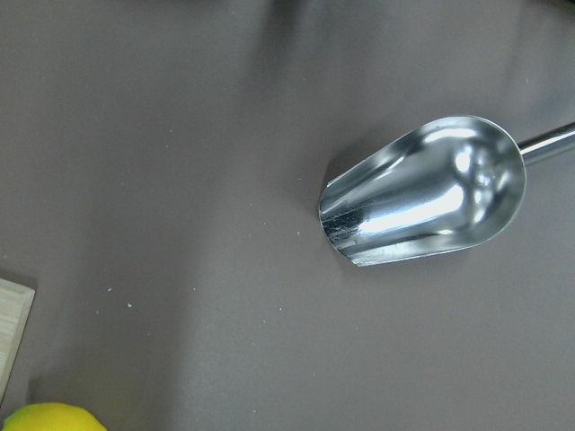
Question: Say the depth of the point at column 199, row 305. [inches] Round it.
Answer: roughly 13 inches

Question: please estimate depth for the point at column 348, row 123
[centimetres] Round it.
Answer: roughly 33 centimetres

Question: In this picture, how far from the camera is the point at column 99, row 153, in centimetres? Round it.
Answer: roughly 32 centimetres

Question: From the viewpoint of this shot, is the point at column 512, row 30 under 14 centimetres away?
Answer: nope

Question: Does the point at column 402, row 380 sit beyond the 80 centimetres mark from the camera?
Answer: nope

